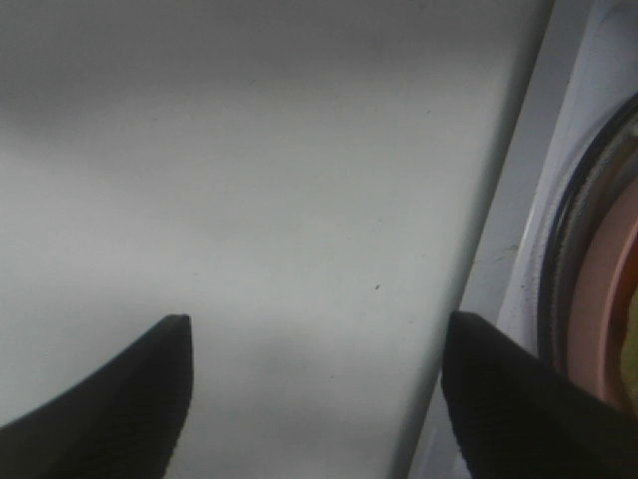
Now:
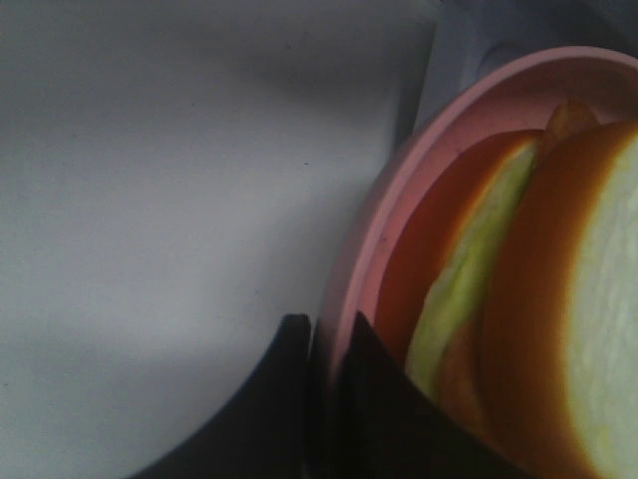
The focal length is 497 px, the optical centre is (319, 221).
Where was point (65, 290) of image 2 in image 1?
[246, 205]
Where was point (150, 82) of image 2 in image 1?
[312, 36]
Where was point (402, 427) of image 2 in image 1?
on the gripper
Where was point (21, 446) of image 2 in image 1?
[213, 322]
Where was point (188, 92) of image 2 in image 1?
[342, 44]
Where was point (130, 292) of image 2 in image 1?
[292, 211]
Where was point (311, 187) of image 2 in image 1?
[437, 131]
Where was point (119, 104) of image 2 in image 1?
[289, 54]
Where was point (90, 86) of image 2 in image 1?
[268, 39]
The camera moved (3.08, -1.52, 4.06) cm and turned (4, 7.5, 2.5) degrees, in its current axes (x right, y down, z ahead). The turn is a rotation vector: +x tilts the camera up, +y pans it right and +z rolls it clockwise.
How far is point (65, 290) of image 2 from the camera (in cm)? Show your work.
Same point in image 1: (246, 205)
Lens distortion: small
Corrected for the turn = (246, 205) rotated by (-4, -7.5, -2.5) degrees = (178, 245)
Shift in x = 178 - 65 = 113 px
Pixels from centre = 178 - 319 = -141 px
Depth = (focal length * move right - pixels from centre * move ahead) / shift = (497 * 3.08 - (-141) * 4.06) / 113 = (1530.76 - (-572.46)) / 113 = 2103.22 / 113 = 18.6 cm
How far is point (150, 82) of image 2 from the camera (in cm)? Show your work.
Same point in image 1: (312, 36)
Lens distortion: small
Corrected for the turn = (312, 36) rotated by (-4, -7.5, -2.5) degrees = (240, 75)
Shift in x = 240 - 150 = 90 px
Pixels from centre = 240 - 319 = -79 px
Depth = (focal length * move right - pixels from centre * move ahead) / shift = (497 * 3.08 - (-79) * 4.06) / 90 = (1530.76 - (-320.74)) / 90 = 1851.5 / 90 = 20.6 cm
